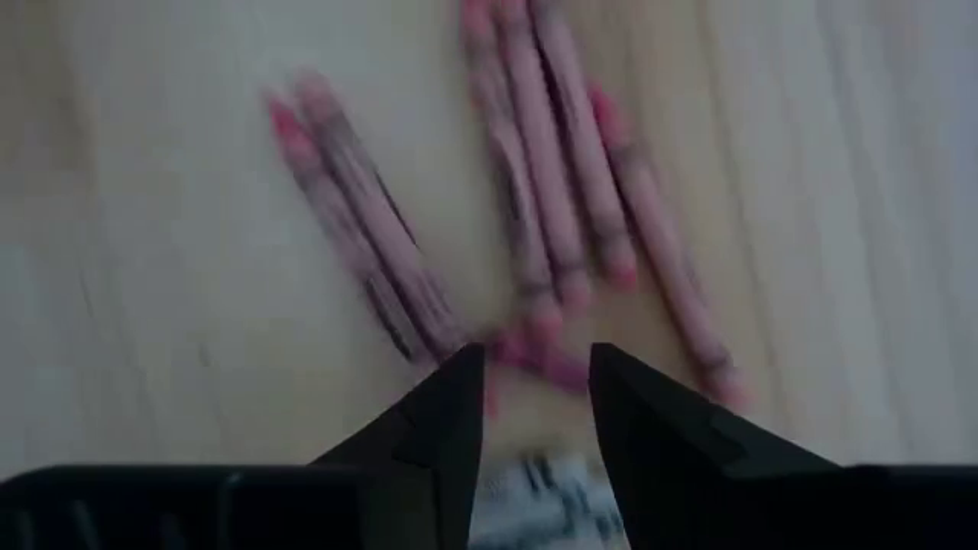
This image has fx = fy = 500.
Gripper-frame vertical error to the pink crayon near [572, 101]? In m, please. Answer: up 0.053 m
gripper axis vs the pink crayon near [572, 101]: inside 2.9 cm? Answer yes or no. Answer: no
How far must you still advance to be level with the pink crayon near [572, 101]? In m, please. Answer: 0.045 m
